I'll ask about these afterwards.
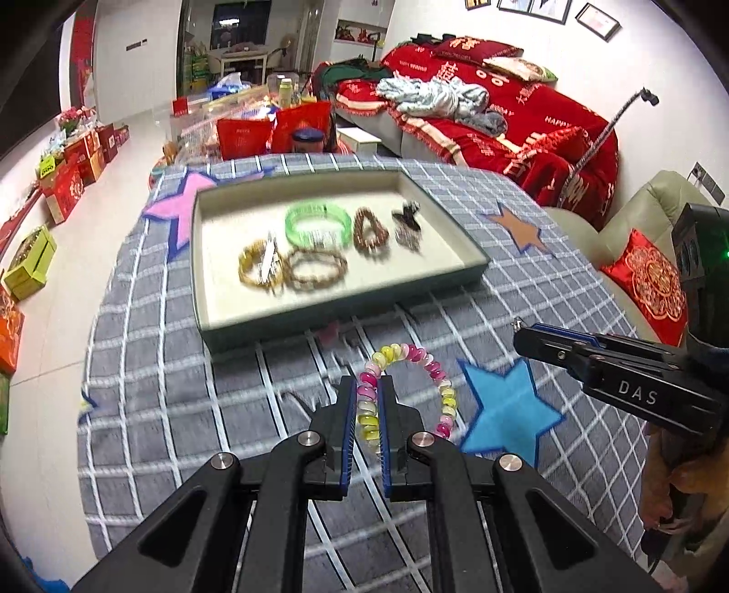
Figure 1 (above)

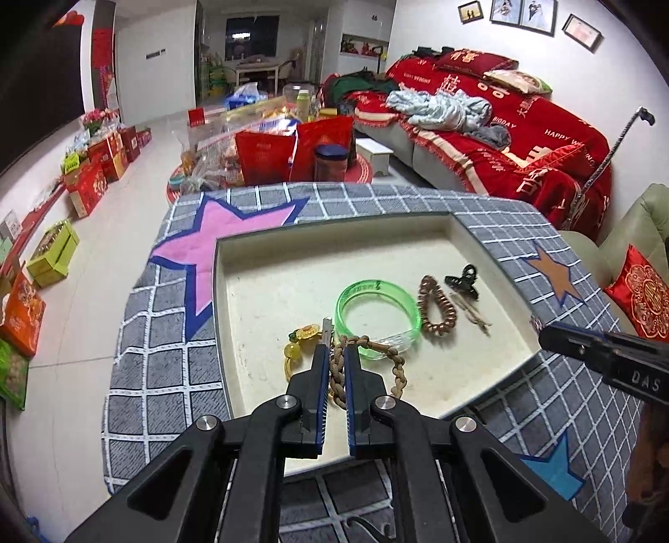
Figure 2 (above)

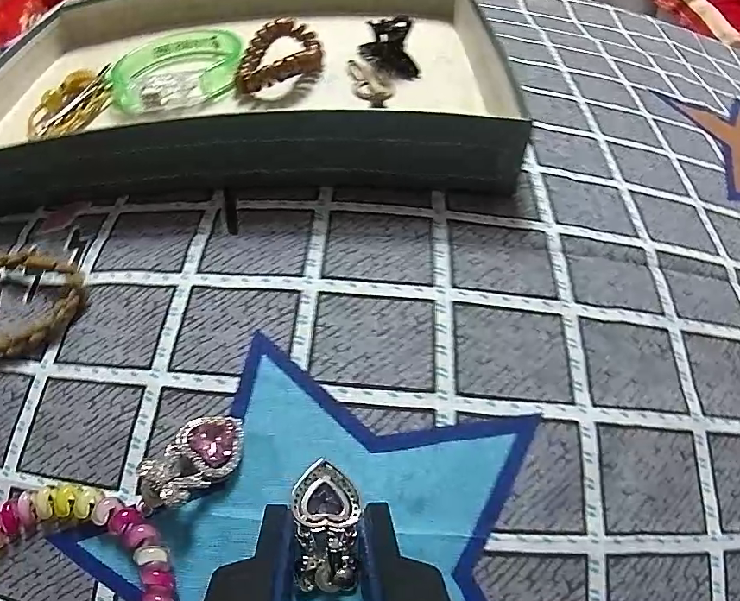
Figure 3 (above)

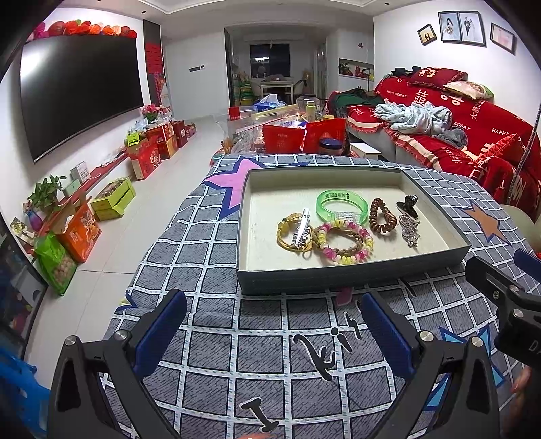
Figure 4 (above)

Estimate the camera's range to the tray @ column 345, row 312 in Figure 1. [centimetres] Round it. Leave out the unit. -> 23
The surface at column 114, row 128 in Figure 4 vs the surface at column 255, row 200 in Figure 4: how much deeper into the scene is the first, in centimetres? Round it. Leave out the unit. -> 135
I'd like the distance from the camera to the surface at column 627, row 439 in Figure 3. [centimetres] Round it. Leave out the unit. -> 14
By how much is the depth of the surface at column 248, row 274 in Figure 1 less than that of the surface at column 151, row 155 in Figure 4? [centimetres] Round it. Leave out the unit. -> 164
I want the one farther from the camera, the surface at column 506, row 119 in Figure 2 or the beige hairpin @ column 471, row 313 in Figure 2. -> surface at column 506, row 119 in Figure 2
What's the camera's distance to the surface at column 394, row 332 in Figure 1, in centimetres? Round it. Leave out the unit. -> 24
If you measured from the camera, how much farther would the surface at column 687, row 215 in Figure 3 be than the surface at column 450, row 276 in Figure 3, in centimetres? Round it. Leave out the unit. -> 3
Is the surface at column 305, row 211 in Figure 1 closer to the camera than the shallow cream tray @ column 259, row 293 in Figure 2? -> No
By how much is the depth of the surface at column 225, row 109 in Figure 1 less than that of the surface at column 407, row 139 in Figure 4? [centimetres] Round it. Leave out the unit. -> 43
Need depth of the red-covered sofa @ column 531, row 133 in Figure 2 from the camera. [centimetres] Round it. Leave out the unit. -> 106
